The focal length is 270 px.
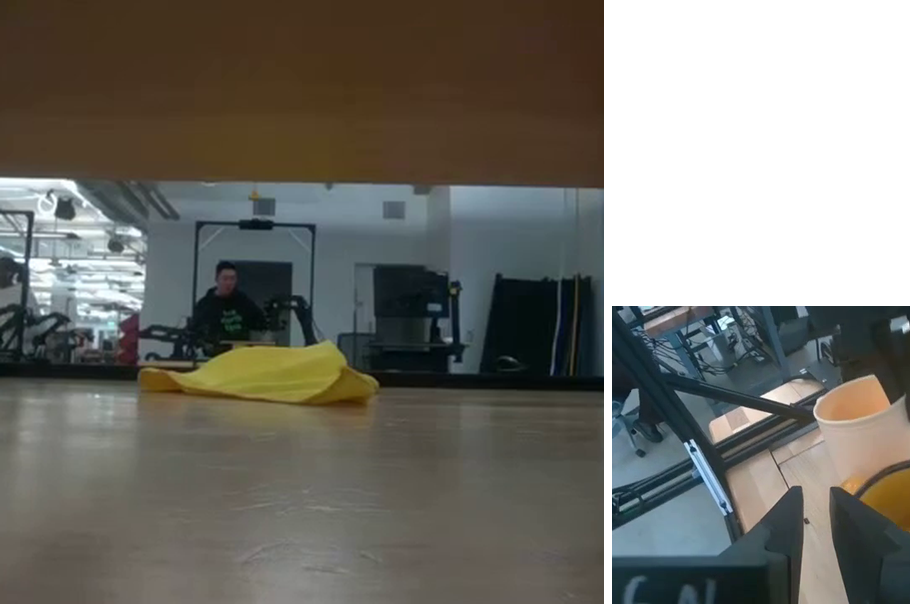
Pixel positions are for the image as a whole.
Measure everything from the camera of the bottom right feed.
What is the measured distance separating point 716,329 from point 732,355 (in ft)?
2.245

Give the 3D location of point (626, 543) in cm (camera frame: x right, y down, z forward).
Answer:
(-78.2, 52.4, 169.6)

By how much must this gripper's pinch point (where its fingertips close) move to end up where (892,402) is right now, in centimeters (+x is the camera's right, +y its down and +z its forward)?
(8.4, -6.2, 10.3)

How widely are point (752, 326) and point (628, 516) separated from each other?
2583 millimetres

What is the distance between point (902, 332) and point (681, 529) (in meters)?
1.630

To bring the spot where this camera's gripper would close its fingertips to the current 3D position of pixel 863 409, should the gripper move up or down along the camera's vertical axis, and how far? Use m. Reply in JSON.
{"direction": "up", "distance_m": 0.066}

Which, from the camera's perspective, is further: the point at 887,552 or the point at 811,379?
the point at 811,379

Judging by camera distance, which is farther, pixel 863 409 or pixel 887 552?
pixel 863 409

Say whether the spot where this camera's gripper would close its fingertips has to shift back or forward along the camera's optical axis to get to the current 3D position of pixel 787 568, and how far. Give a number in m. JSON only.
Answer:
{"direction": "back", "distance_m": 0.060}

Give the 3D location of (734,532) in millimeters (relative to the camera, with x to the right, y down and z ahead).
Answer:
(-46, 137, 487)

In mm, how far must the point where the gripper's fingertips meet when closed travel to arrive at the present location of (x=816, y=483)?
394

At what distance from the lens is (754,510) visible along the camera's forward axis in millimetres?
508

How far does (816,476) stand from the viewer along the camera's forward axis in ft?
1.644

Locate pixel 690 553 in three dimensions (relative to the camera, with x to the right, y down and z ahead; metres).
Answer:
(-0.363, 0.520, 1.485)

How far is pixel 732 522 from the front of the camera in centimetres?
50.2

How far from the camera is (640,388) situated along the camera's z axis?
1.455 feet

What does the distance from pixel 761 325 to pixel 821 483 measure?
2.147m

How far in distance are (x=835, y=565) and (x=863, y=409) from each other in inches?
9.38

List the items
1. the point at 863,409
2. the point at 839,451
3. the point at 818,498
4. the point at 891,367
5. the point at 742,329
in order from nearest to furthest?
the point at 891,367 → the point at 839,451 → the point at 863,409 → the point at 818,498 → the point at 742,329

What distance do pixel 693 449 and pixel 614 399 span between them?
73.82 inches

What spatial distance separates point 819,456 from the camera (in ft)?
1.743

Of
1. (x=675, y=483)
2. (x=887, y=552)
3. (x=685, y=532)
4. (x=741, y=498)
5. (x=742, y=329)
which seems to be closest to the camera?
(x=887, y=552)

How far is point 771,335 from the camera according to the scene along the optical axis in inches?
81.63

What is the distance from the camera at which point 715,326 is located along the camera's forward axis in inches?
123.51

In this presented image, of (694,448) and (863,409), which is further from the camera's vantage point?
(694,448)

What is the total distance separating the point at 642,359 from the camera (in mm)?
414

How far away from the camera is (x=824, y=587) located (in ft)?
1.220
